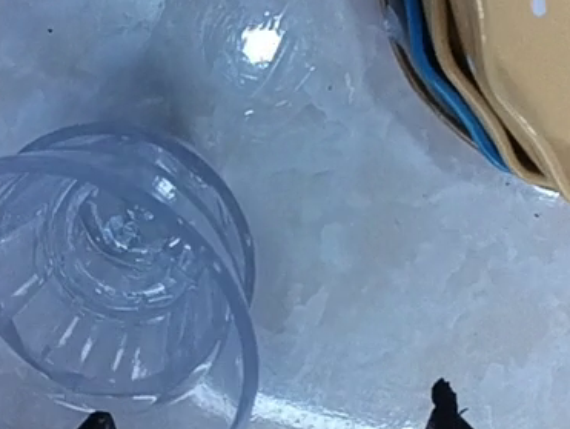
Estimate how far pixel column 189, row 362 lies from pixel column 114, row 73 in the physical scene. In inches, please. about 5.5 inches
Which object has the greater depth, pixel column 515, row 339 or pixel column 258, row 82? pixel column 515, row 339
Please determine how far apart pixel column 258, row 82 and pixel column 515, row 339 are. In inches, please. about 7.7 inches
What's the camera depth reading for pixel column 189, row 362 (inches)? about 10.1 inches
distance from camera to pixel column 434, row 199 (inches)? about 9.9 inches
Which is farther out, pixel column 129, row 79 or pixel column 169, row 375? pixel column 169, row 375
